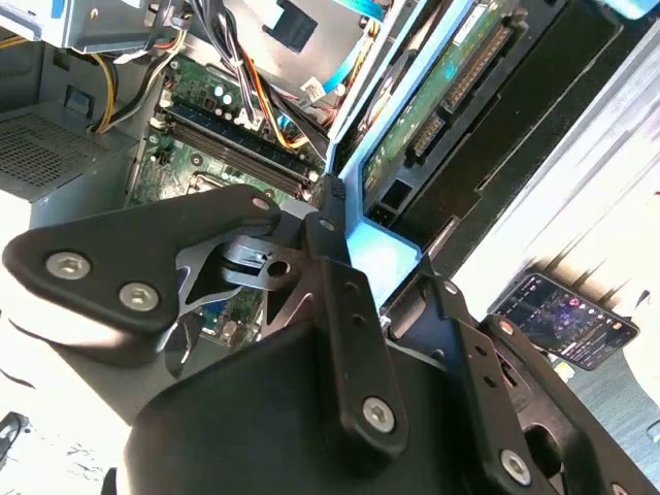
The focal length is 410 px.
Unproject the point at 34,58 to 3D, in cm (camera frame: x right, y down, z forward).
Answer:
(-25.4, -16.1, 34.8)

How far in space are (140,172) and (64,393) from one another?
0.36 m

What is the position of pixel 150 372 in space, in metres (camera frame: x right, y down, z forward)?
(-0.030, 0.021, 0.067)

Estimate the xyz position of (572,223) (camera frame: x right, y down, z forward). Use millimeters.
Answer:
(244, -22, 404)

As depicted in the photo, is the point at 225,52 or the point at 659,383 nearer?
the point at 225,52

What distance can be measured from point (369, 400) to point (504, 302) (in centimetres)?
41.7

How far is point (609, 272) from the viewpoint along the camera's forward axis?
424 millimetres

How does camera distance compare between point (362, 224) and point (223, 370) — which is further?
point (362, 224)

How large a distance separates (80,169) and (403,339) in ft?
1.00

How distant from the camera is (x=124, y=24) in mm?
255

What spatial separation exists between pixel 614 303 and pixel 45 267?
1.714 ft

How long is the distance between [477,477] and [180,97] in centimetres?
36.3

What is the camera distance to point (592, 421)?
0.09 metres

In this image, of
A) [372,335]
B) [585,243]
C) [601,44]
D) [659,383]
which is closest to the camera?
[372,335]

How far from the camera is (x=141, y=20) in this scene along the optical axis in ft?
0.89

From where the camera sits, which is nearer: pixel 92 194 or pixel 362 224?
pixel 362 224

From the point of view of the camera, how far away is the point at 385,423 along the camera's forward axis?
6.3 centimetres

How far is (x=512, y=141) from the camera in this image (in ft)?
0.38

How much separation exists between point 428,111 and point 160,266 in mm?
87

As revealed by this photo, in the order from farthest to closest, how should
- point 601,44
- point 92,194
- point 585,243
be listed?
1. point 585,243
2. point 92,194
3. point 601,44

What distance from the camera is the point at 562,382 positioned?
10.4 centimetres

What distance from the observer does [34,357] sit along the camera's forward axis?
6.3 cm

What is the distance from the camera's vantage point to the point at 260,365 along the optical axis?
7.0 cm
